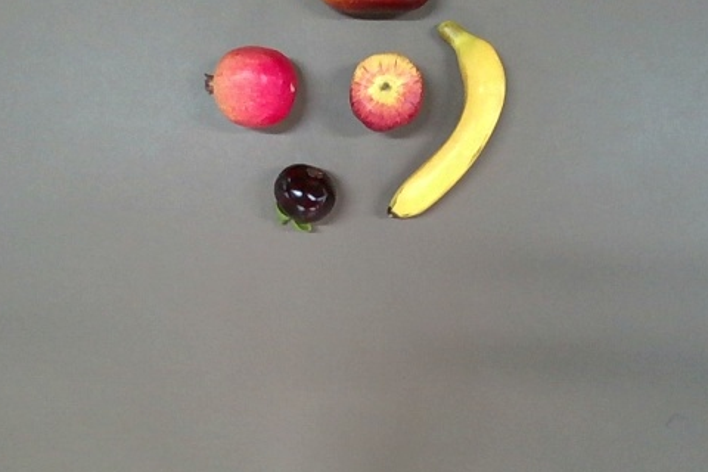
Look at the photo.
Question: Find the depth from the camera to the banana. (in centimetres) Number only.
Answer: 54.0

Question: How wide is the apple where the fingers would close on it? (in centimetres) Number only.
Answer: 6.7

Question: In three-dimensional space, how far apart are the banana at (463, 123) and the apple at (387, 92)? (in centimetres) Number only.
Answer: 8.1

